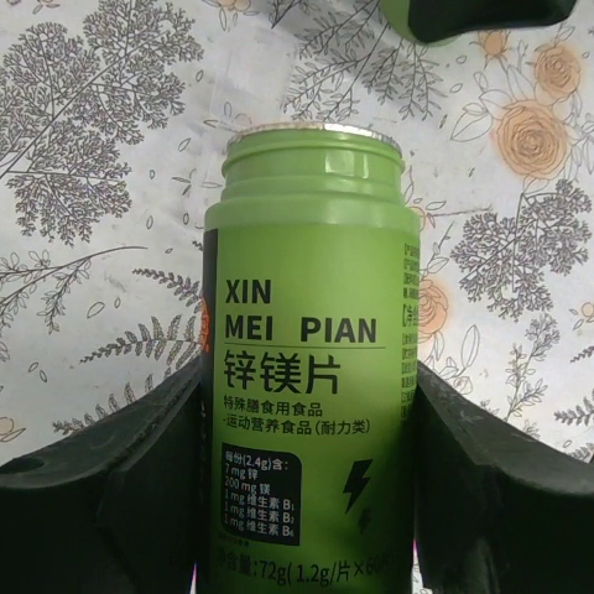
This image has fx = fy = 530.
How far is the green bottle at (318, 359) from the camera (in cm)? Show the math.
True span ≈ 4.4 cm
Edge pixels: (202, 357), (416, 361)
Span in the image = √((416 - 202)² + (361 - 357)²) = 214 px
Distance from the camera = focal length · true span / span in the image = 530 · 4.4 / 214 = 10.9 cm
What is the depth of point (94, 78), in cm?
23.1
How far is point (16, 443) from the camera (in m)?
0.21
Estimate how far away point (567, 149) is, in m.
0.27
